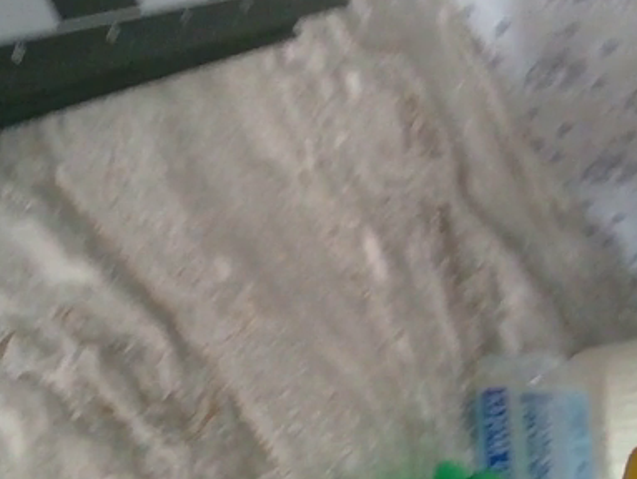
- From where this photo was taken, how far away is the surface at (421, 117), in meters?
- The distance from the camera to the surface at (421, 117) is 0.462 meters.
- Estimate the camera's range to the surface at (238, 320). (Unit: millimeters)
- The range from the camera to the surface at (238, 320) is 298 millimeters.
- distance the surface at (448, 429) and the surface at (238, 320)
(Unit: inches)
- The surface at (448, 429) and the surface at (238, 320) are 6.6 inches apart.
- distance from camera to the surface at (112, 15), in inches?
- Seen from the camera, the surface at (112, 15) lies at a depth of 9.3 inches.
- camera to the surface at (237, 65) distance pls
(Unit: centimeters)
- From the lens, the surface at (237, 65) is about 33.7 centimeters away.
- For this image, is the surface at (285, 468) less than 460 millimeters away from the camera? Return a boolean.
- True
